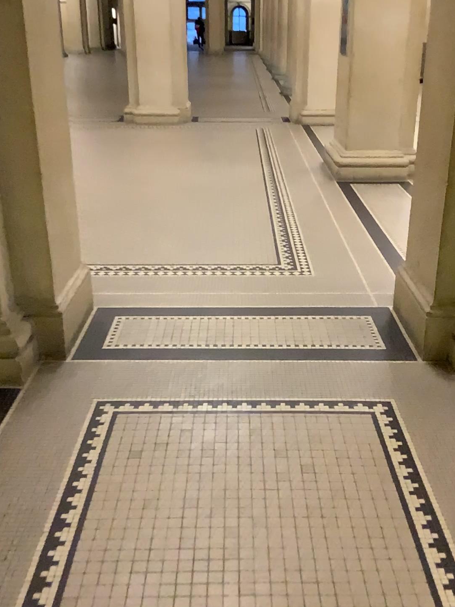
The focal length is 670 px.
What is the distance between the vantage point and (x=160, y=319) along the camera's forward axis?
3559 millimetres

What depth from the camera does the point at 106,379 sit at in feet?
9.73

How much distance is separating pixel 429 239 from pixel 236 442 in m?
1.27

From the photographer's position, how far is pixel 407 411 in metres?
2.72

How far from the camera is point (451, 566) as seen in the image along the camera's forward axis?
1.96 metres

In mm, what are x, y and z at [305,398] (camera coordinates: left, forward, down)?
(-327, 2818, 394)

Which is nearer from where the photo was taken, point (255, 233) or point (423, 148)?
point (423, 148)

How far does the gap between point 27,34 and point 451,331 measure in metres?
2.23

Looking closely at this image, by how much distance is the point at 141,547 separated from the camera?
2.04m

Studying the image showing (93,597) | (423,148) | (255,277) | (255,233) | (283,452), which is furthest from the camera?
(255,233)

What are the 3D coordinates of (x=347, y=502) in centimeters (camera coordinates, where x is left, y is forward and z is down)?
(-39, 222, 65)

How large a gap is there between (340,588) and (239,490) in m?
0.51

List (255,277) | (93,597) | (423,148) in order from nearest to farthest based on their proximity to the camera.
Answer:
(93,597) → (423,148) → (255,277)

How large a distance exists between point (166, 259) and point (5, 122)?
1.80m

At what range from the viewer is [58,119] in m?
3.15

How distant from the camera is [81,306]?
142 inches

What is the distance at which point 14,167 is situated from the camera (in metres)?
2.86

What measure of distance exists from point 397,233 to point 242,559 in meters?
3.30

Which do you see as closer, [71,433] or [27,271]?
[71,433]

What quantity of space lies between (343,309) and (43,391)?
1.66 m

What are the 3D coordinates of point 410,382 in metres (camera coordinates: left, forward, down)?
(-0.80, 2.94, 0.34)

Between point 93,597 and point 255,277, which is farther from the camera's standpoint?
point 255,277

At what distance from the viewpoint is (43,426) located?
263 cm
